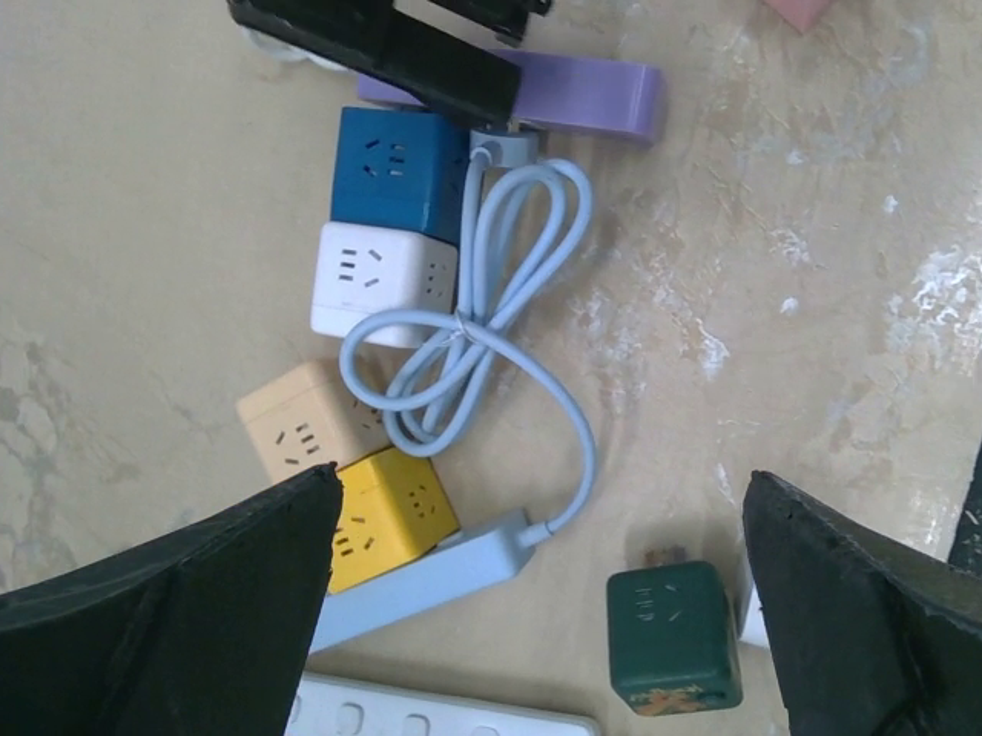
Operator: Picture a shutter sliding up over the image from the bottom. Which gets covered first: the lilac power strip @ (583, 95) or the green cube socket @ (674, 658)?
Robot: the green cube socket
Operator: Suppose the green cube socket @ (674, 658) and the white plug @ (384, 269) swapped positions. From the camera's view, which side of the green cube socket @ (674, 658) would the white plug @ (384, 269) sit on, left or right?
Robot: right
Operator: Does a band rising from the image's bottom edge touch the white plug @ (384, 269) before it touches the lilac power strip @ (583, 95)?
Robot: yes
Operator: From the camera's view, which way should the gripper move to reach the white plug @ (384, 269): left or right?
Robot: left
Operator: When the green cube socket @ (674, 658) is dragged toward the photo's centre, which side of it leads, right or left?
Robot: left
